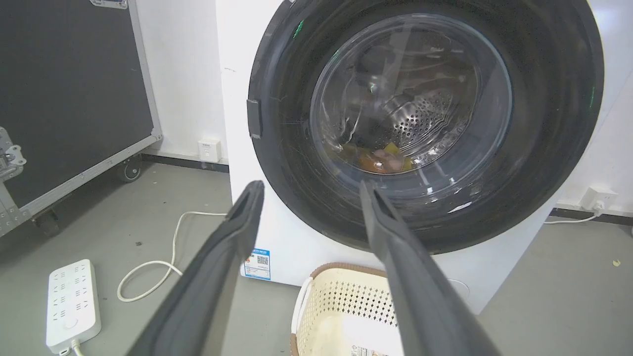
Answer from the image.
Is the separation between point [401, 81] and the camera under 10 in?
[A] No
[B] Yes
A
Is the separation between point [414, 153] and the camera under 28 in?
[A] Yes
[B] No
A
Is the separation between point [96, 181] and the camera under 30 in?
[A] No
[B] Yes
A
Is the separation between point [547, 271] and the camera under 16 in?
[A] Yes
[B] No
B
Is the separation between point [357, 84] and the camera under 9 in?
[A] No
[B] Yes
A
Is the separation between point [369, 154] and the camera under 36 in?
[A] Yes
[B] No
A
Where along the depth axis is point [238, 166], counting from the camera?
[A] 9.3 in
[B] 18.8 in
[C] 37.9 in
B
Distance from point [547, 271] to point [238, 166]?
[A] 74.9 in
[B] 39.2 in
B
